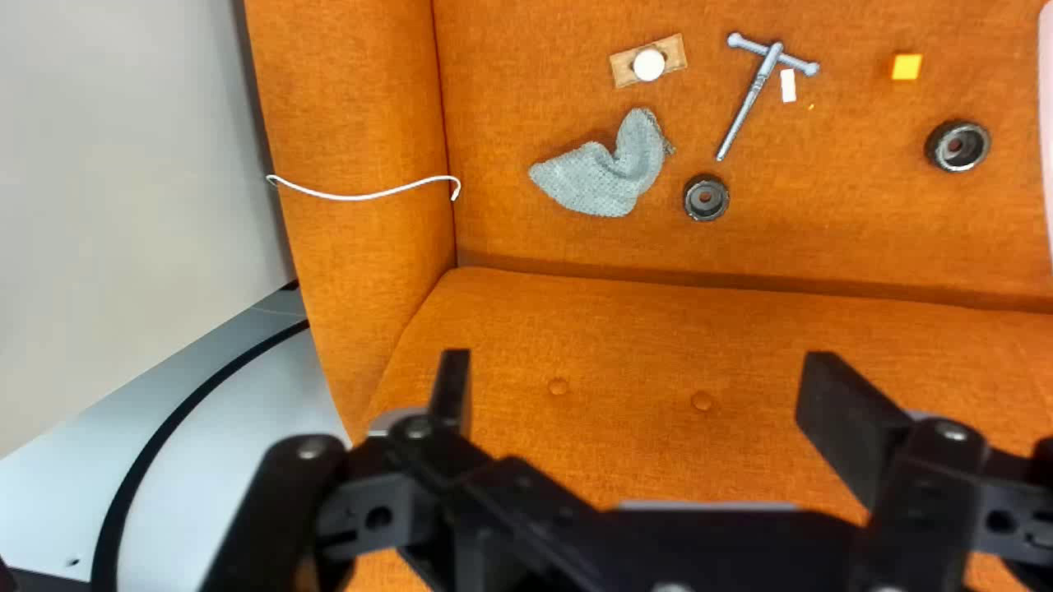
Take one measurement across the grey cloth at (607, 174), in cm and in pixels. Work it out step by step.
True span ≈ 17.0 cm
Edge pixels: (557, 202), (667, 141)
Apparent span = √((667 - 557)² + (202 - 141)²) = 126 px
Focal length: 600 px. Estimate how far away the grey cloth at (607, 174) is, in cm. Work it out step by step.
Depth = focal length × true span / apparent span = 600 × 17.0 / 126 = 81.0 cm
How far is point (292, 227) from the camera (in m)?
0.850
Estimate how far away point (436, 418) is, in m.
0.121
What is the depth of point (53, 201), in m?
0.574
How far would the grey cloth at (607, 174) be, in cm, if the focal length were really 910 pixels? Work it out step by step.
Depth = focal length × true span / apparent span = 910 × 17.0 / 126 = 122.8 cm
